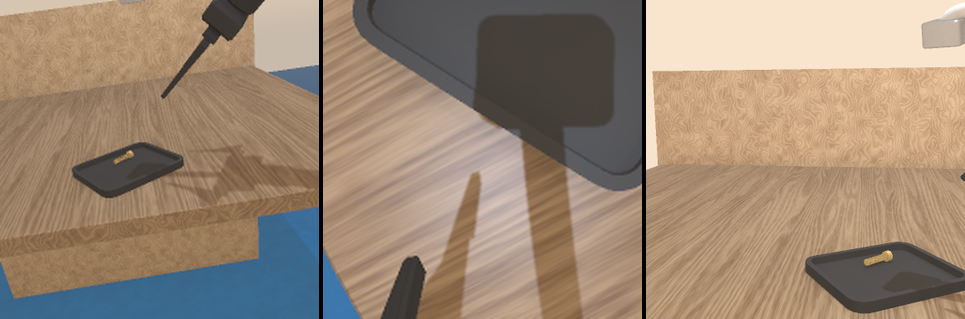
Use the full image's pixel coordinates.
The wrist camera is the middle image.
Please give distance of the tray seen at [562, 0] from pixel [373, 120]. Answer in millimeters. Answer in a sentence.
I'd say 99 mm.
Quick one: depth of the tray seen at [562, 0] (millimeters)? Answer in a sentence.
The camera is 244 mm from the tray seen at [562, 0].
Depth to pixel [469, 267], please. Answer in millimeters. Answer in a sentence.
The camera is 253 mm from pixel [469, 267].
